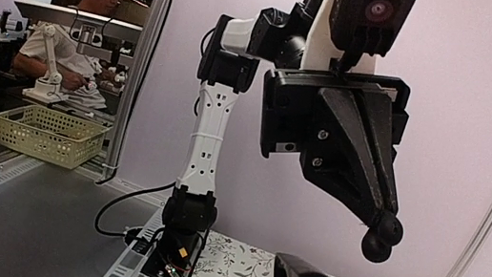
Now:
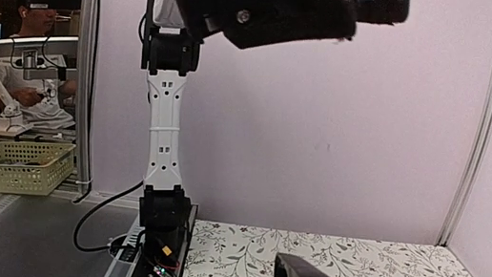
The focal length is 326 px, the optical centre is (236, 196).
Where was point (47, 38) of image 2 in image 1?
[109, 19]
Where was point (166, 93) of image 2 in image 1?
[218, 104]
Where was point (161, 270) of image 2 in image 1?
[172, 270]
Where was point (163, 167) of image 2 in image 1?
[201, 172]
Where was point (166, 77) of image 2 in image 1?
[221, 91]
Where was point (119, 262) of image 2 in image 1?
[132, 251]
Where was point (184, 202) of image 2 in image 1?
[212, 211]
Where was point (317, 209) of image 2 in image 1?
[324, 248]
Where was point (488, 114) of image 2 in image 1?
out of view
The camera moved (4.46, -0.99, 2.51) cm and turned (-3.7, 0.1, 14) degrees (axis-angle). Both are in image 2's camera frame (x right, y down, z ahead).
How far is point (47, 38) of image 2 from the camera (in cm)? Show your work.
Same point in image 1: (109, 19)
Lens distortion: too large to triangulate
Depth by eye ≈ 67.7 cm
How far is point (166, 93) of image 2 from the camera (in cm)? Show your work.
Same point in image 1: (218, 104)
Lens distortion: too large to triangulate
Depth by eye ≈ 48.1 cm
